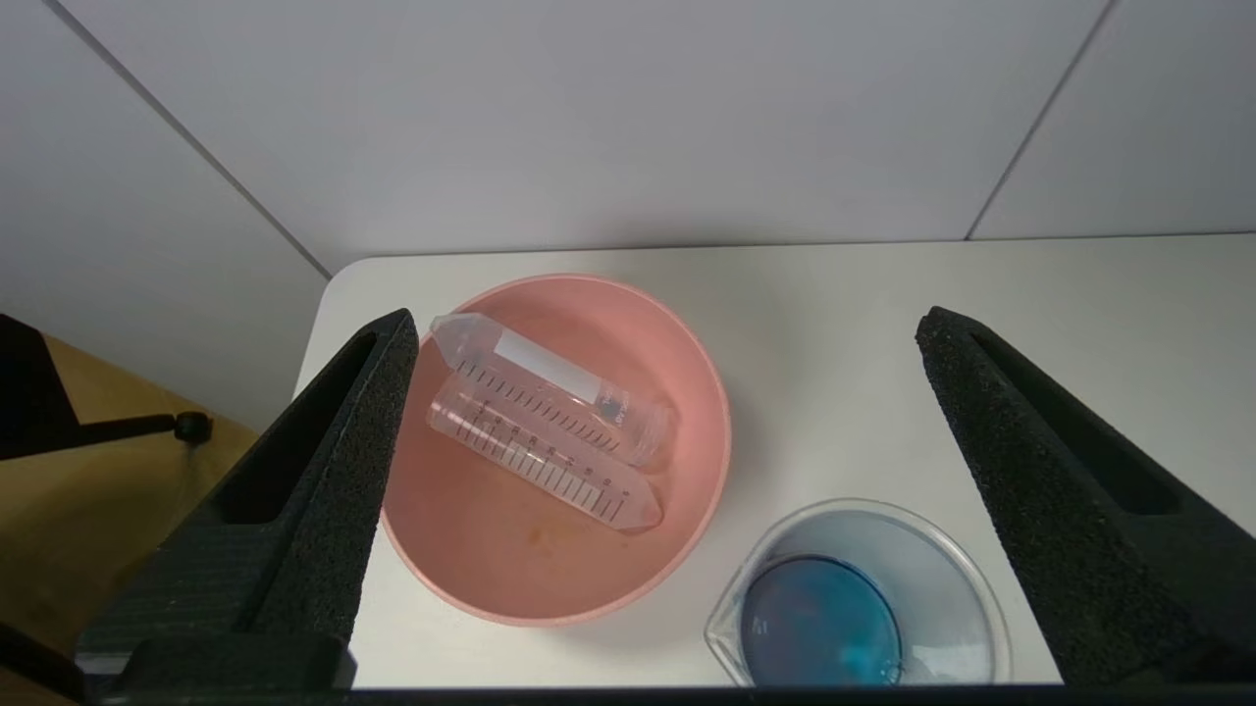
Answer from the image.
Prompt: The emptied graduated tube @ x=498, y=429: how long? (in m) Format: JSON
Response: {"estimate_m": 0.116}

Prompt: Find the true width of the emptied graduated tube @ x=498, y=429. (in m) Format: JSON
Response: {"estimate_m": 0.028}

